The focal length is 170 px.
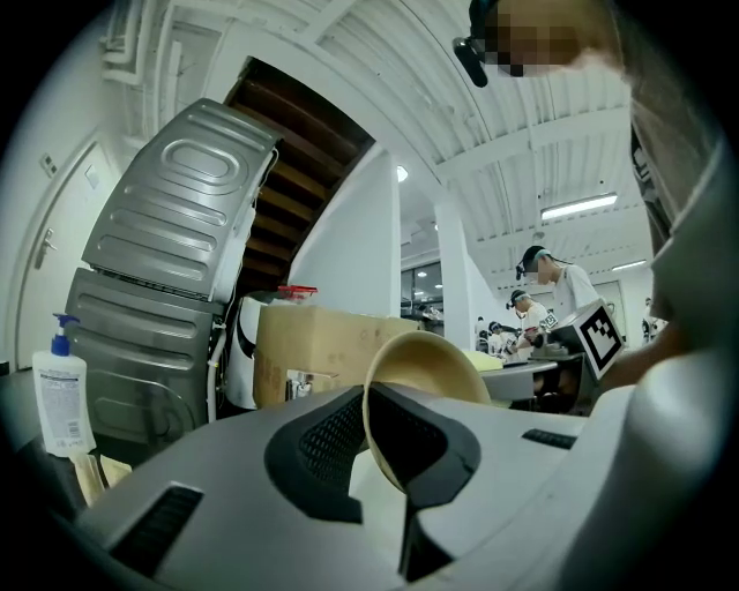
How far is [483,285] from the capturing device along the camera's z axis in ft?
13.515

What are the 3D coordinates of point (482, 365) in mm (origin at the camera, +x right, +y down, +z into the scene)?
(125, 78, 168)

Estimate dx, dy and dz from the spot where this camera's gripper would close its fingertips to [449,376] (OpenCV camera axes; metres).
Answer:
(0.063, 0.019, 0.030)

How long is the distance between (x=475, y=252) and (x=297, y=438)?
3.809m

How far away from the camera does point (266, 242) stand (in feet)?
5.528

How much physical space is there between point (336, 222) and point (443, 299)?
4.198ft

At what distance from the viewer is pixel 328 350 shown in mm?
422

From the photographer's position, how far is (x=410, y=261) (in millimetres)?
5219

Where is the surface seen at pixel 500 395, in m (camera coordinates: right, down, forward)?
(0.124, 0.095, 0.130)

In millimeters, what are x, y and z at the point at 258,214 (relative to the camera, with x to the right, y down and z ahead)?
(-1093, -798, 1441)

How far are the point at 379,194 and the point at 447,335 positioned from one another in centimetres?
134.8

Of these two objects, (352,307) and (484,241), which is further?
(484,241)

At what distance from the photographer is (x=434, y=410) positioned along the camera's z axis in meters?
0.071

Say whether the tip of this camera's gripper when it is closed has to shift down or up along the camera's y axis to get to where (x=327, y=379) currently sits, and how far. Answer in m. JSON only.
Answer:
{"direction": "down", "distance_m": 0.160}

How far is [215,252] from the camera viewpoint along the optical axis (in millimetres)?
431

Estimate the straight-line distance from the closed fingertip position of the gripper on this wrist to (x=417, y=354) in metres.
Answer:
0.043

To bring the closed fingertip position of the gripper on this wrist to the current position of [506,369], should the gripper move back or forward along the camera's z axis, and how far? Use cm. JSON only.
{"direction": "forward", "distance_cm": 3.4}

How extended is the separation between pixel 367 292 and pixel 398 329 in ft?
1.657

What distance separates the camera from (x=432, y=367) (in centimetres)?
14.3

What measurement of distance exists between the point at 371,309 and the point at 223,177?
963mm

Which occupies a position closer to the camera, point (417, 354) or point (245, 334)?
point (417, 354)

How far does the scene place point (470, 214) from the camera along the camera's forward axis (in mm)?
2258

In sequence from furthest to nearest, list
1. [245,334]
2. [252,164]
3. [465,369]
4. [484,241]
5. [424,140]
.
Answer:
[484,241] → [424,140] → [245,334] → [252,164] → [465,369]

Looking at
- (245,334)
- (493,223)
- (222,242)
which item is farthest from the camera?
(493,223)

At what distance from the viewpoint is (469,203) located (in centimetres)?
206.8

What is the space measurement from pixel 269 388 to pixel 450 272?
165.5 centimetres
